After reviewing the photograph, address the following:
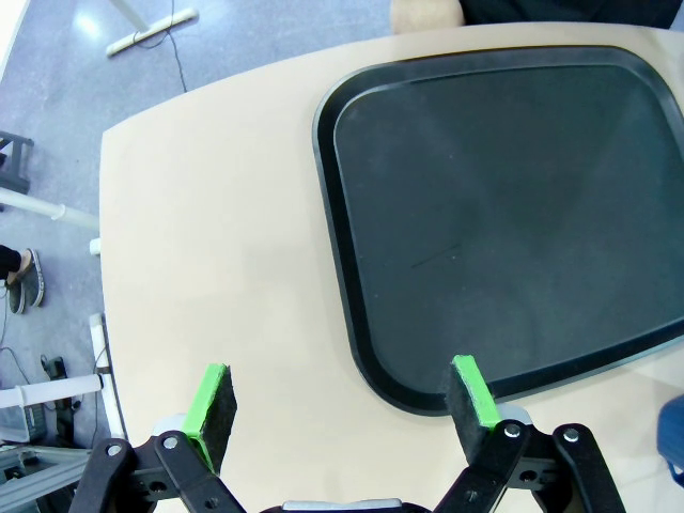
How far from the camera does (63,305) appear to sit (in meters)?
1.280

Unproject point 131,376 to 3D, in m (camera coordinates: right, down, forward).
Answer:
(-0.178, 0.097, 0.286)

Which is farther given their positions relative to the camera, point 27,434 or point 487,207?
point 27,434

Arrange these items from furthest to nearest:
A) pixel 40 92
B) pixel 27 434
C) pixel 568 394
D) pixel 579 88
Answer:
1. pixel 40 92
2. pixel 27 434
3. pixel 579 88
4. pixel 568 394

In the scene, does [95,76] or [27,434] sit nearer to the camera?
[27,434]

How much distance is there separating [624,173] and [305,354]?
11.59 inches

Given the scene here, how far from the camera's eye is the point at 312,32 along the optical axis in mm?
1269

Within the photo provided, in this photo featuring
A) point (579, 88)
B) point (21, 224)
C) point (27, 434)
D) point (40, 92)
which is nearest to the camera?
point (579, 88)

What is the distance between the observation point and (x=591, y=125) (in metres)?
0.260

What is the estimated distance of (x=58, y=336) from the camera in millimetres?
1270

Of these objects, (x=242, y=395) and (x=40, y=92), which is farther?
(x=40, y=92)

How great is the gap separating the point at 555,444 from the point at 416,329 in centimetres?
17.6

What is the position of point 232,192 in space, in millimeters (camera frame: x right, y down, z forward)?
(-86, -55, 293)

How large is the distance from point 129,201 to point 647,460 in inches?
19.99

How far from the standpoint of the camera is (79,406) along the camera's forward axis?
1.216 m

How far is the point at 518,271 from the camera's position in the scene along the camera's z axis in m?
0.256

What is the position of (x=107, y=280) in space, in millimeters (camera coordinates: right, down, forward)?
(-208, 16, 300)

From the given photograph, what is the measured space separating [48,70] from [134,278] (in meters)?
2.215

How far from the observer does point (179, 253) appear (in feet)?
0.961

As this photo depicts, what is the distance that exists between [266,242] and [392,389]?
14.0 cm

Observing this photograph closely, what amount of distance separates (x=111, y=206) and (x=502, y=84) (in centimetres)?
35.5

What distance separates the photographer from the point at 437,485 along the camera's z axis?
247 mm

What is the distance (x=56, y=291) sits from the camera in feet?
4.246
